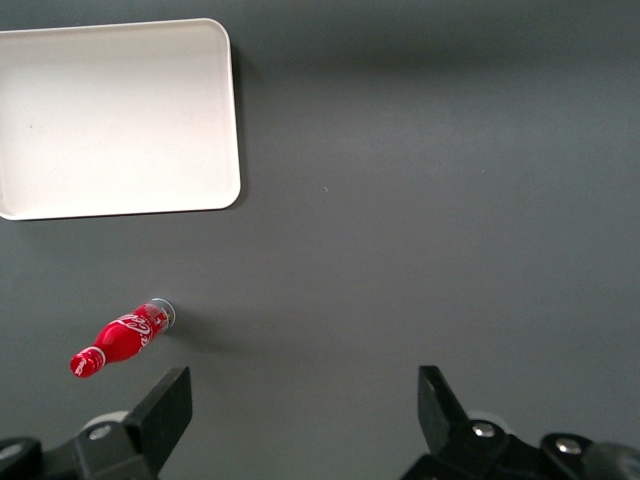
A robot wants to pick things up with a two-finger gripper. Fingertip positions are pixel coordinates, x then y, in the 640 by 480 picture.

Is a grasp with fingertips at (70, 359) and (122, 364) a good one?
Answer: Yes

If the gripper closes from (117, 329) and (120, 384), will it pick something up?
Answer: No

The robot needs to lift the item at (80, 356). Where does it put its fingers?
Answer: [[83, 338], [117, 365]]

